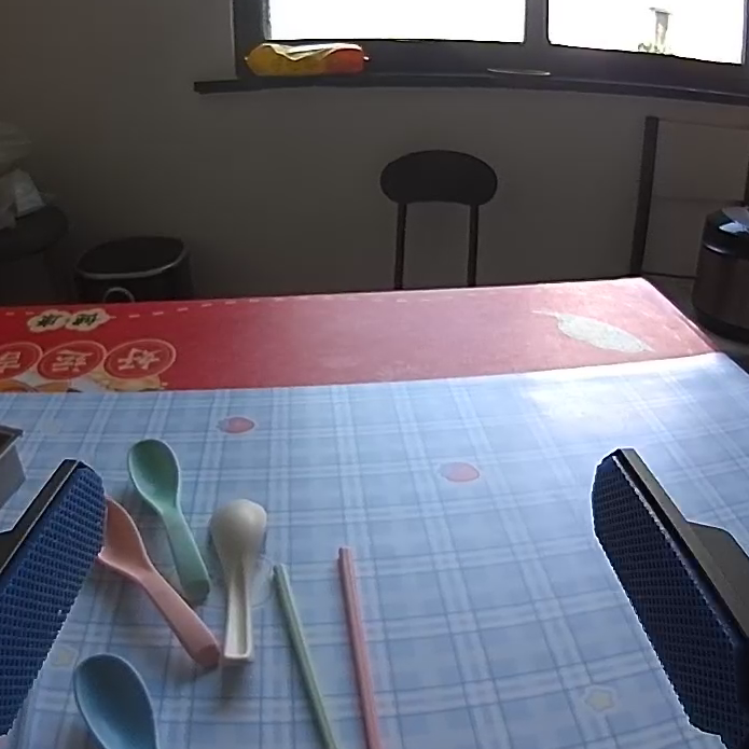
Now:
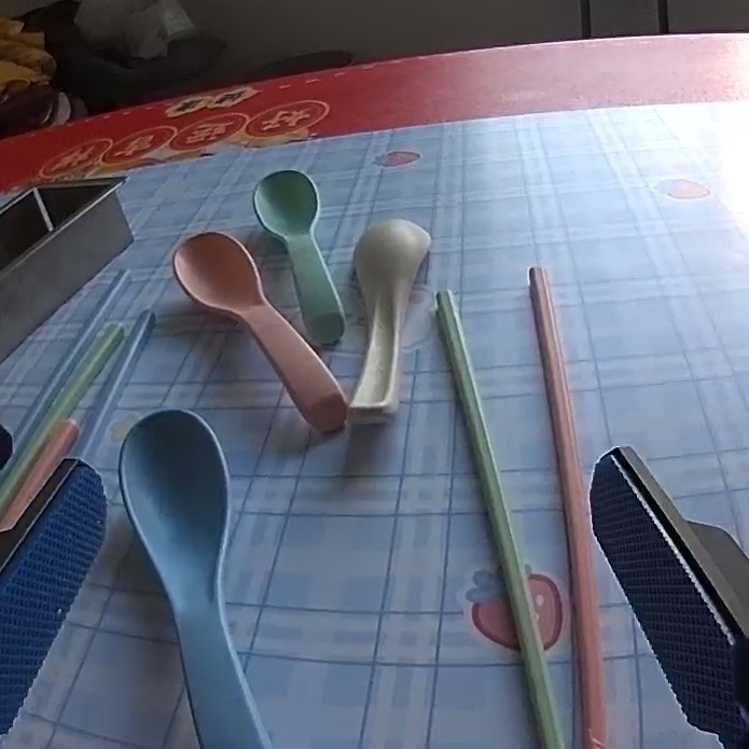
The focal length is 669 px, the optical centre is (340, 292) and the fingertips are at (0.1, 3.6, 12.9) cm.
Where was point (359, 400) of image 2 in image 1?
[228, 651]
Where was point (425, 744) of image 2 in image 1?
out of view
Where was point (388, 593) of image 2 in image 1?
out of view
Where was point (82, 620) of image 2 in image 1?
out of view
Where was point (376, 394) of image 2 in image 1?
[239, 647]
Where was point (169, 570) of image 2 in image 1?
out of view
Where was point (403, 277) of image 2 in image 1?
[249, 552]
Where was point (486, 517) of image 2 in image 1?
[316, 724]
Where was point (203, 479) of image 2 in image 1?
[132, 698]
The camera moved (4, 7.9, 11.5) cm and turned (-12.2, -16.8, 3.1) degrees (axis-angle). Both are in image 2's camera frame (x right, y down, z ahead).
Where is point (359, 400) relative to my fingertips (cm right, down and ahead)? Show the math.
Same point in image 1: (228, 651)
Lens distortion: too large to triangulate
Estimated depth ≈ 22.2 cm
Right of the camera = (x - centre x) · depth / focal length = (359 - 340) · 22.2 / 669 = 0.6 cm
Down from the camera = (y - centre y) · depth / focal length = (400 - 292) · 22.2 / 669 = 3.6 cm
Offset = (right, down, depth) - fingertips = (0.6, 3.6, 22.2) - (0.1, 3.6, 12.9) = (0.5, 0.0, 9.3) cm
Would the fingertips close on that exact spot? no
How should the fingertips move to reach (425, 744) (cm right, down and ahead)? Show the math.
Same point in image 1: out of view, so can't triangulate
Estimated depth ≈ 13.1 cm
Right of the camera ≈ 2.0 cm
Down from the camera ≈ 10.7 cm
Offset = (right, down, depth) - fingertips = (2.0, 10.7, 13.1) - (0.1, 3.6, 12.9) = (1.9, 7.1, 0.2) cm
Would the fingertips close on that exact spot? no
